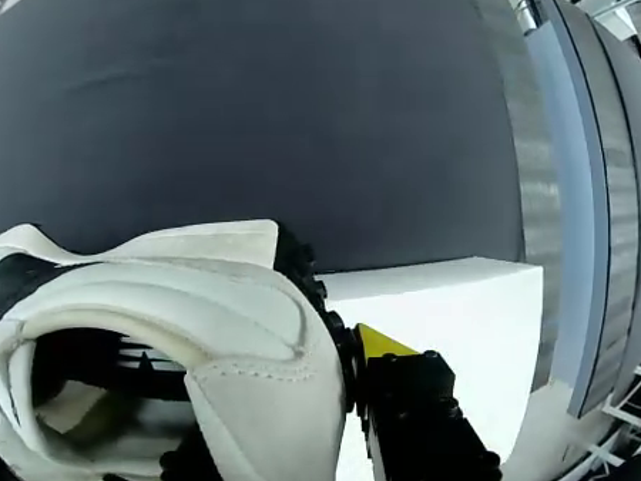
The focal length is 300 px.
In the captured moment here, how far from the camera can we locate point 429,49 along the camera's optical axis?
39.4 centimetres

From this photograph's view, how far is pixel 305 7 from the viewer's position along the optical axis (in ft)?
1.197

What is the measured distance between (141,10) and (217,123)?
0.284m

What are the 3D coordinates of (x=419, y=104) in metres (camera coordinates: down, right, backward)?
(-0.198, 0.146, -0.393)

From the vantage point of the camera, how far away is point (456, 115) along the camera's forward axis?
1.319ft

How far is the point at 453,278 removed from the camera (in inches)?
11.41

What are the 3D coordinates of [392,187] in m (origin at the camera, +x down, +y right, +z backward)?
(-0.071, 0.097, -0.392)

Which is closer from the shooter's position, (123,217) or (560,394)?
(123,217)

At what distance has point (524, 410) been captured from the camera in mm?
286

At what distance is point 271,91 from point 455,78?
0.294 metres

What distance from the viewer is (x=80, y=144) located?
33.0 cm

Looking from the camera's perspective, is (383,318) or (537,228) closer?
(383,318)

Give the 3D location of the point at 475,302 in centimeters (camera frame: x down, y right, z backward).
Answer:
(6.3, 14.9, -26.2)

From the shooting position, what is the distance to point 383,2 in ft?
1.249

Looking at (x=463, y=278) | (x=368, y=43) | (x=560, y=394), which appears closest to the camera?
(x=463, y=278)

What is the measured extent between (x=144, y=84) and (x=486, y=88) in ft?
1.805

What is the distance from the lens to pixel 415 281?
295mm

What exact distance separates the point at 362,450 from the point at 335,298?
174 mm

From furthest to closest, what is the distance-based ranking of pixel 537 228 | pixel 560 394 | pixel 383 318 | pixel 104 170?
pixel 560 394
pixel 537 228
pixel 104 170
pixel 383 318

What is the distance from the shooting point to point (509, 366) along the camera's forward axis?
0.903ft

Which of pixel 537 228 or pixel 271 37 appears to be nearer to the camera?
pixel 271 37

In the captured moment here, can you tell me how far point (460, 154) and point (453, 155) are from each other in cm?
1.4

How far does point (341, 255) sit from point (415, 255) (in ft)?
0.341
